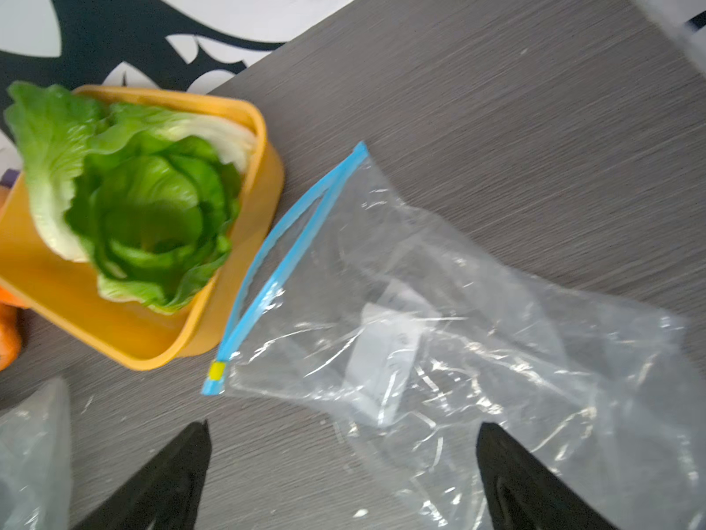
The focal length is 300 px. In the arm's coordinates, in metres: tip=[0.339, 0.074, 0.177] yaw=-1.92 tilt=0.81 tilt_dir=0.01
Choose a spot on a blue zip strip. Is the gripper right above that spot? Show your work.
Blue zip strip: pixel (244, 323)
Spot straight below the gripper: (420, 392)
Offset right in the picture ≈ -0.130 m
Offset up in the picture ≈ 0.048 m
Picture right, in the arm's axes = (cos(yaw), sin(yaw)) = (cos(-1.92), sin(-1.92)) = (-0.342, -0.940)
Picture up, in the arm's axes = (-sin(yaw), cos(yaw)) = (0.940, -0.342)
Move = offset right × picture right + offset up × picture up = -0.130 × (-0.342, -0.940) + 0.048 × (0.940, -0.342) = (0.090, 0.106) m
New position = tip + move = (0.339, 0.074) + (0.090, 0.106) = (0.429, 0.180) m
Length of the move = √(0.090² + 0.106²) = 0.139 m
Lined up (within 0.02 m)? 0.139 ≥ 0.02, so no
